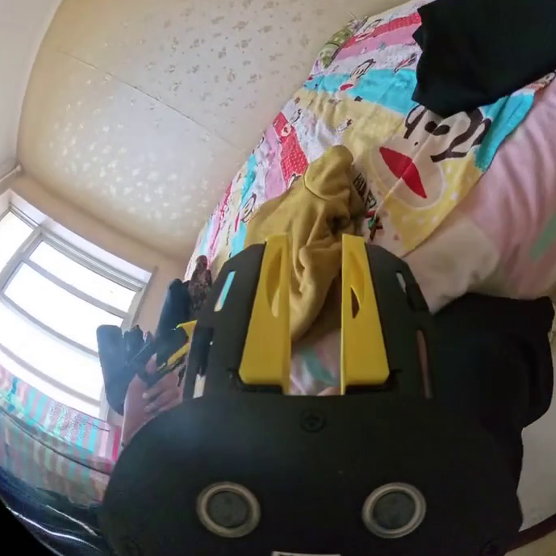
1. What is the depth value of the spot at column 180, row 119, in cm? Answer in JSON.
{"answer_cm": 138}
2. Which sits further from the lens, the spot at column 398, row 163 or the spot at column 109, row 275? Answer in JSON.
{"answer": "spot at column 109, row 275"}
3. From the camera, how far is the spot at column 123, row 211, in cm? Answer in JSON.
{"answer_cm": 192}
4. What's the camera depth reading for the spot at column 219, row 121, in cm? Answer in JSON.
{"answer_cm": 142}
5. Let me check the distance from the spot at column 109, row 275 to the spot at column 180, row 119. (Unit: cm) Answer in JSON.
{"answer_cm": 162}
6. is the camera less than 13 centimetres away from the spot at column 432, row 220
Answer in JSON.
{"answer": false}
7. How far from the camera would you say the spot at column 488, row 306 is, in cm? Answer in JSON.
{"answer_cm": 16}
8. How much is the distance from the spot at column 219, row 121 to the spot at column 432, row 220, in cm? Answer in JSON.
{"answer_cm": 176}
